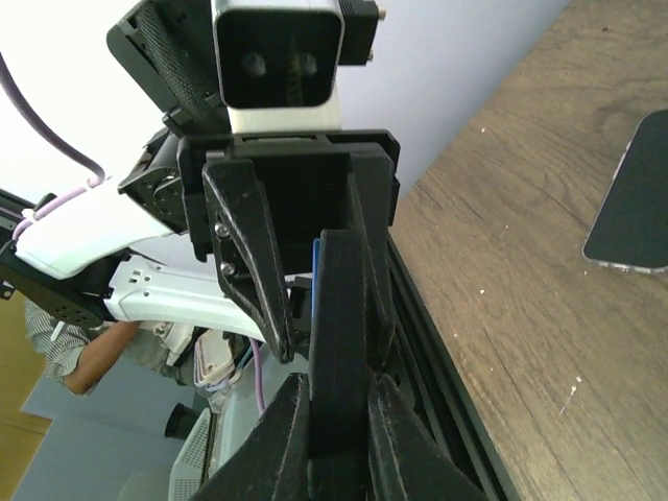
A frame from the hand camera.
Should the hand be moved left or right to match up with the phone?
To line up with the phone, the gripper must shift right.
How far in front of the tool tip does the phone sit along the gripper's pointing direction, ignoring sideways offset? (Unit: inches)
Measured along the approach axis, the fingertips are short of the phone by 8.9 inches.
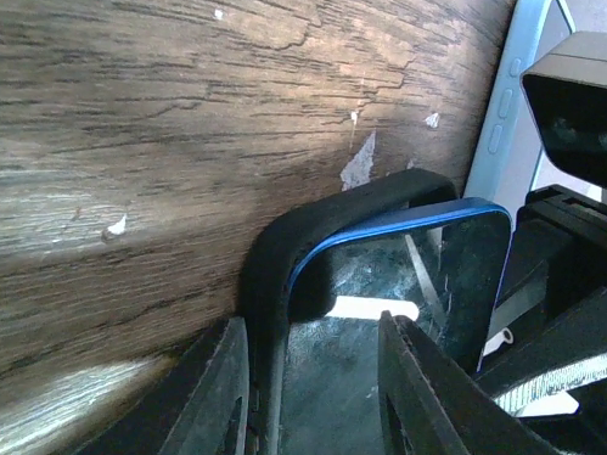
Should the hand be moved left or right to match up with the phone located at <509, 151>?
To line up with the phone located at <509, 151>, the gripper must shift right.
How far in front of the tool tip does the phone located at <509, 151> sit along the gripper's pointing direction, ignoring sideways offset? (Unit: inches)
Measured along the approach axis, the fingertips are short of the phone located at <509, 151> by 4.0 inches.
